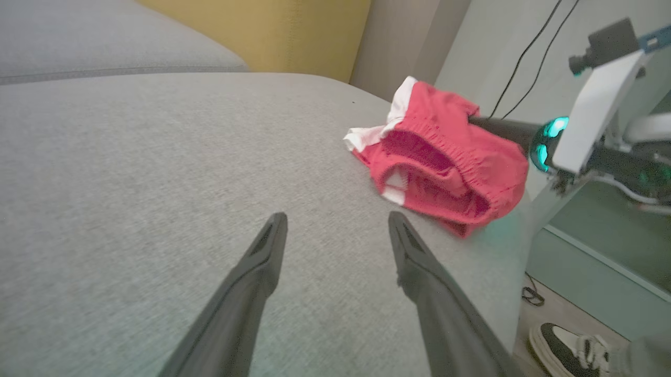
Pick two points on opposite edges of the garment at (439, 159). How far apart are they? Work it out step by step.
Actual size ≈ 9.9 cm
Opposite edges: (398, 203), (472, 125)
Size in the image = √((472 - 398)² + (203 - 125)²) = 108 px
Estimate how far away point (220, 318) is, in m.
0.060
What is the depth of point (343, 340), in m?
0.126
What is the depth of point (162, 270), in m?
0.120
